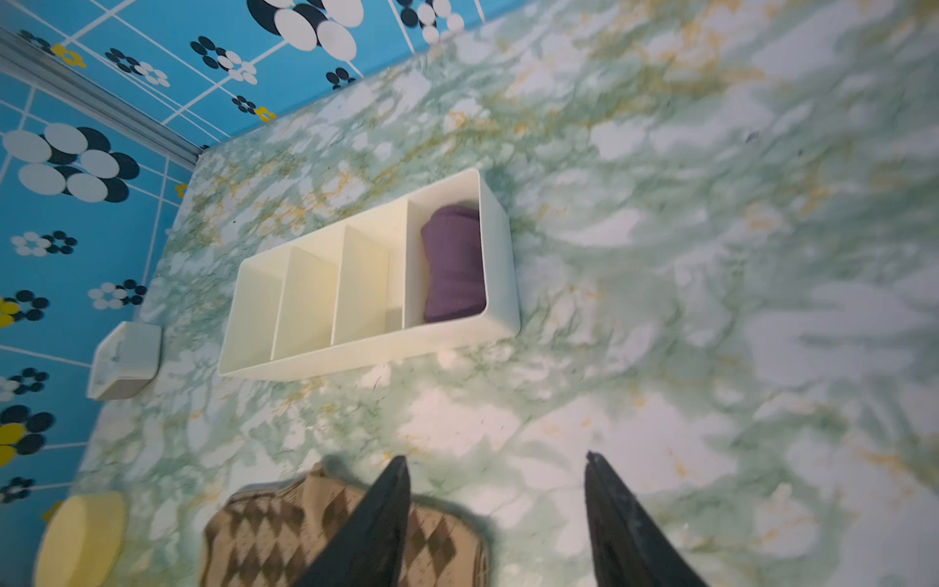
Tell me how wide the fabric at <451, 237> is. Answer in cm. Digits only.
4
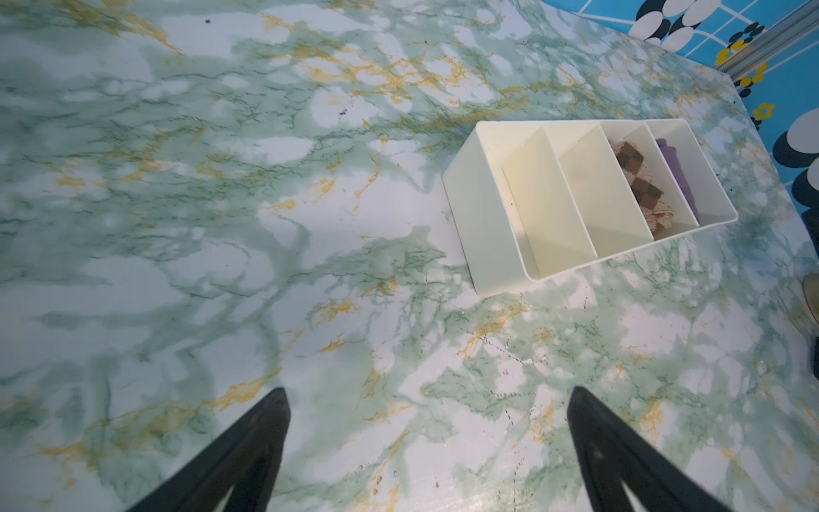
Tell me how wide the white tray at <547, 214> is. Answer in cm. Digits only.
13
